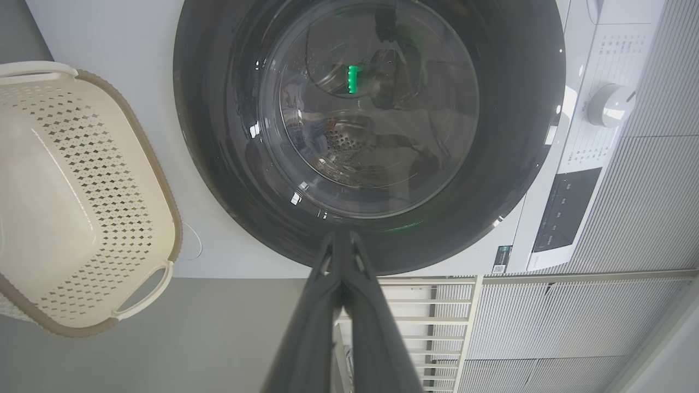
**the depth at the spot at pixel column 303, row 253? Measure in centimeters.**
40.8 cm

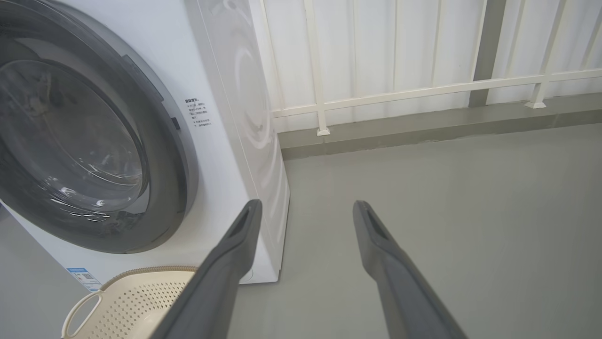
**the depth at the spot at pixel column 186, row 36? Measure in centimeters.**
31.8 cm

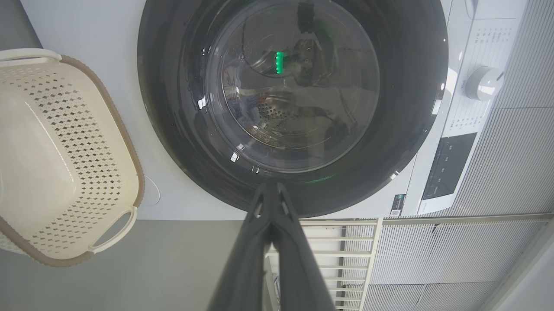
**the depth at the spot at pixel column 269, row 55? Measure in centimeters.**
33.6 cm

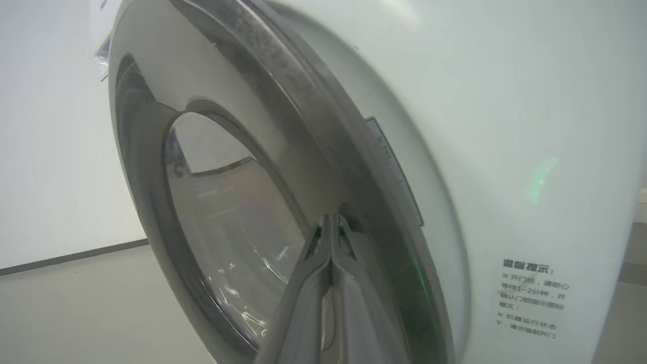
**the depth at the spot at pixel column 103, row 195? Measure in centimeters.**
142.1 cm

